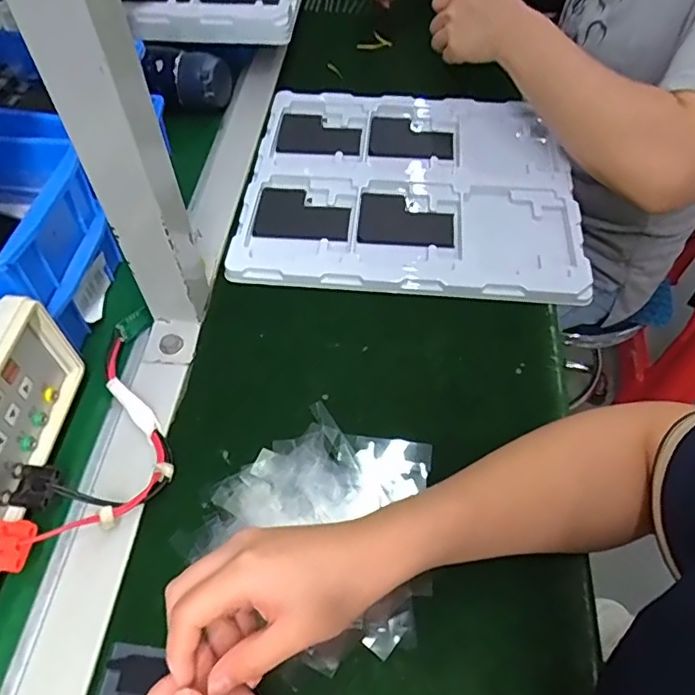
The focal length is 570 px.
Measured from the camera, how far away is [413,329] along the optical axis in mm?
470

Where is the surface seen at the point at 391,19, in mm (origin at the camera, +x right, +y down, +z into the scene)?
(63, -472, 821)

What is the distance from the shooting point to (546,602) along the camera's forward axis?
354 mm

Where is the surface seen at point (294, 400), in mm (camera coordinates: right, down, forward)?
(-40, 41, 439)

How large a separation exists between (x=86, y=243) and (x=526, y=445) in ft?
1.172

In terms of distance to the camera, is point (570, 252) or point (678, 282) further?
point (678, 282)

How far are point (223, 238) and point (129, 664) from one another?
0.345 metres

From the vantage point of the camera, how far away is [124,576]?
0.366 meters

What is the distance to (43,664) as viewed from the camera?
342mm

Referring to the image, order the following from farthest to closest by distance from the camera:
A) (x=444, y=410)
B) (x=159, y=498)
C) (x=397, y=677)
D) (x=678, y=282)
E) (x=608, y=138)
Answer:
(x=678, y=282) > (x=608, y=138) > (x=444, y=410) > (x=159, y=498) > (x=397, y=677)

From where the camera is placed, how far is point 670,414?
34.6cm

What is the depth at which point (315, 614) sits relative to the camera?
283mm

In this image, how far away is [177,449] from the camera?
1.364 feet

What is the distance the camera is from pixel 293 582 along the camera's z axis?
28.1 cm

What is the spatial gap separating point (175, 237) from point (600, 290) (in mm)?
608

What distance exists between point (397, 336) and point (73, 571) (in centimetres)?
28.5

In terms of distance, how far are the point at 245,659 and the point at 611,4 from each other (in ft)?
2.254

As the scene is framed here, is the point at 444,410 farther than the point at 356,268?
No

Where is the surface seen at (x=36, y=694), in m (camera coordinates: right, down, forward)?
(-0.181, 0.202, 0.333)

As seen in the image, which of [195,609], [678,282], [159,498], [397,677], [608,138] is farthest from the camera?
[678,282]

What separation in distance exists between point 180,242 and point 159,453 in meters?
0.151

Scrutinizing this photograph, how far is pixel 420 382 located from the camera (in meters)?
0.452

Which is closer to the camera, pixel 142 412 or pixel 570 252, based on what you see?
pixel 142 412
